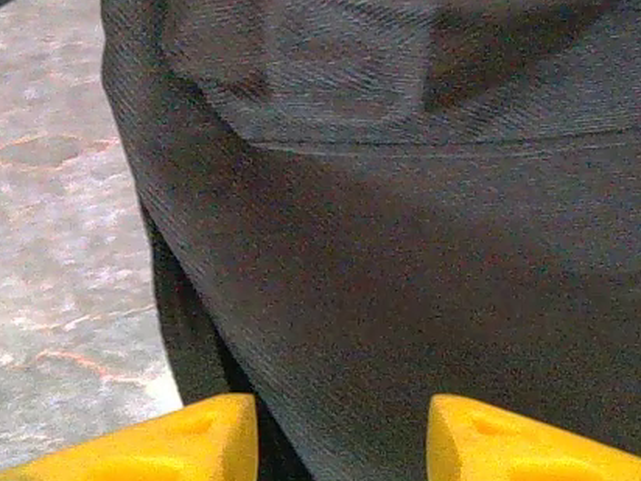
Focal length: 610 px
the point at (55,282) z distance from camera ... 299 millimetres.
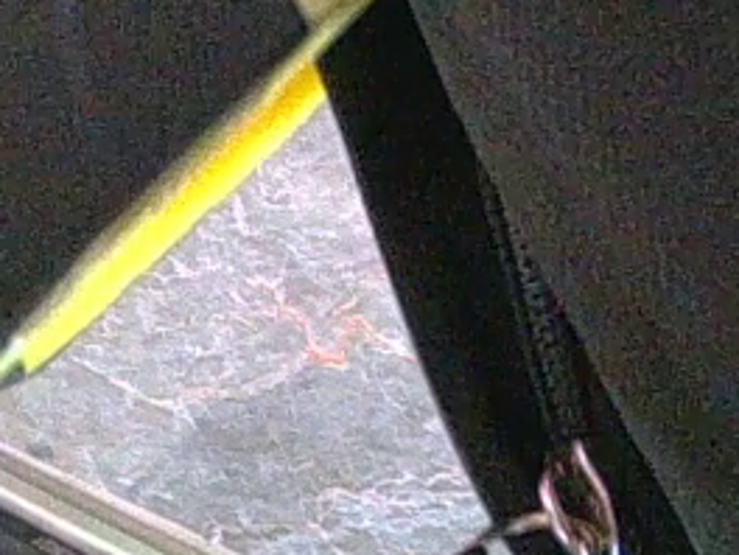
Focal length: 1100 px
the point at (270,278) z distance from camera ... 307 millimetres.
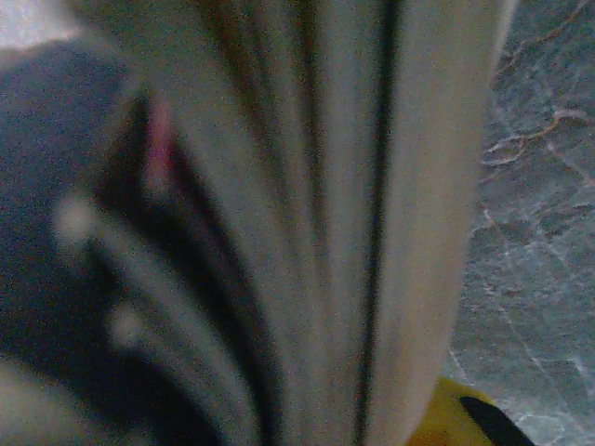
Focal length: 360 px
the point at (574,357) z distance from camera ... 75 millimetres.
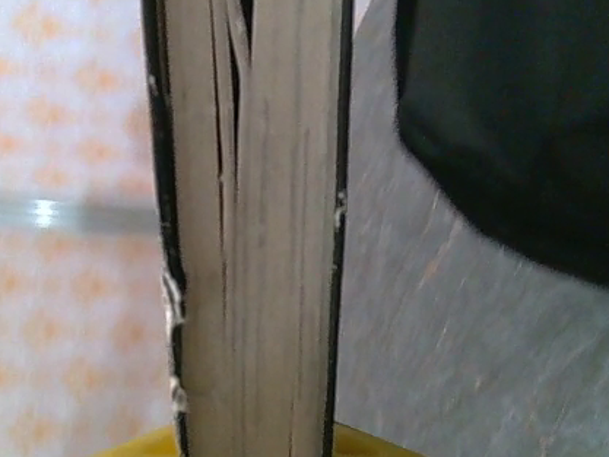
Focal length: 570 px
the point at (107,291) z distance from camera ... 862 millimetres.
